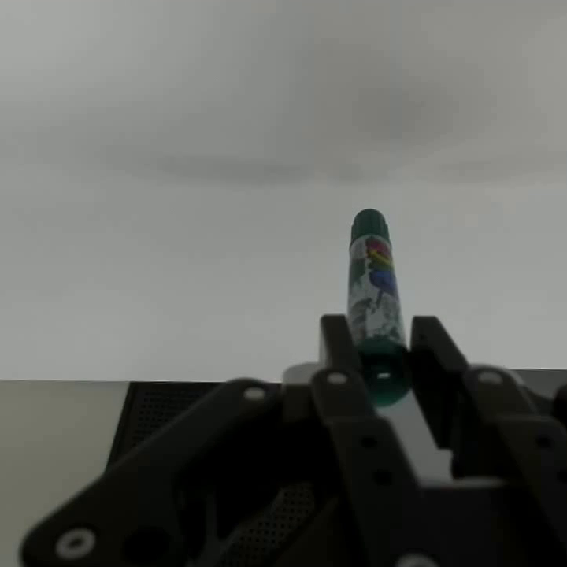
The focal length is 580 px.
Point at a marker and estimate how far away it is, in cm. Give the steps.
Position in the image: (372, 292)
Endpoints: (347, 311), (399, 304)
Size in pixels = √((399 − 347)² + (311 − 304)²) = 52 px
Real size ≈ 1.7 cm
Distance from the camera = focal length × real size ÷ size in pixels = 580 × 1.7 ÷ 52 = 19.0 cm
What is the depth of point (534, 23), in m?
0.225
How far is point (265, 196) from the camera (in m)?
0.326
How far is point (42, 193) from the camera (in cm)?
34.7
